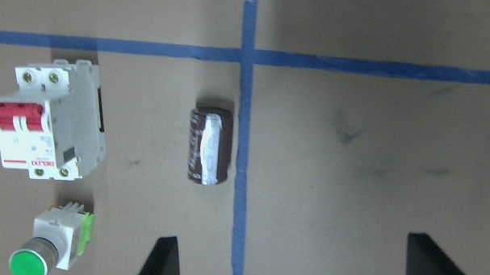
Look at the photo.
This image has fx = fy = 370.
Looking at this shot, is the capacitor near (210,144) on the left side of the fingertips? Return a boolean.
True
Locate the green-capped push button near (48,249) first; is the capacitor near (210,144) on its left or right side in the image?
Right
On screen, is the green-capped push button near (48,249) positioned down or up compared with the capacitor near (210,144)?
Down
